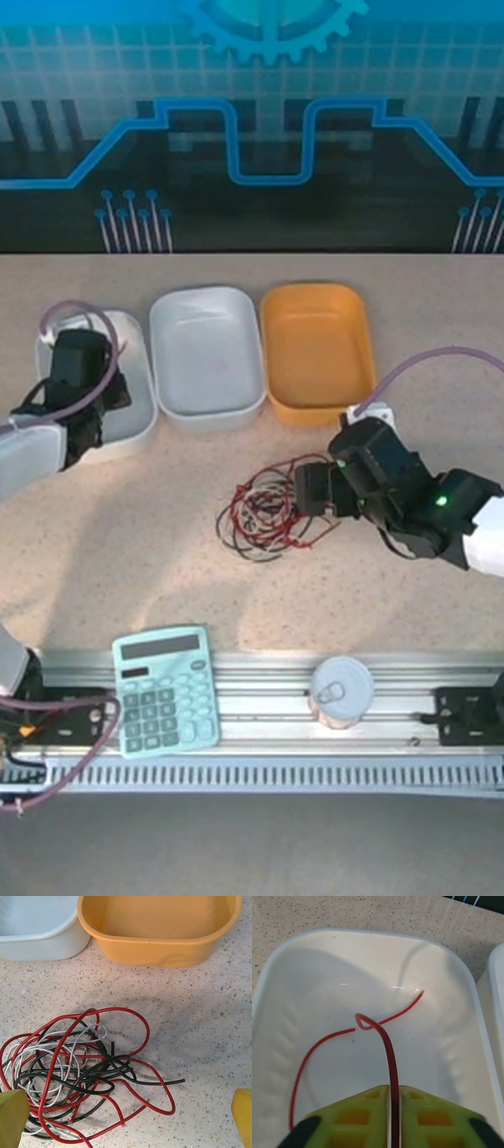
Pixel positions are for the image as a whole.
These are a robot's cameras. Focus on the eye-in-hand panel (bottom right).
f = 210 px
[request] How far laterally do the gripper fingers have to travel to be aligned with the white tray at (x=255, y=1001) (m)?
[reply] From here, 0.092 m to the left.
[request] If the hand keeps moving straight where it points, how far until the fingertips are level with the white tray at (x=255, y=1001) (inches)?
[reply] Something like 2.2 in.
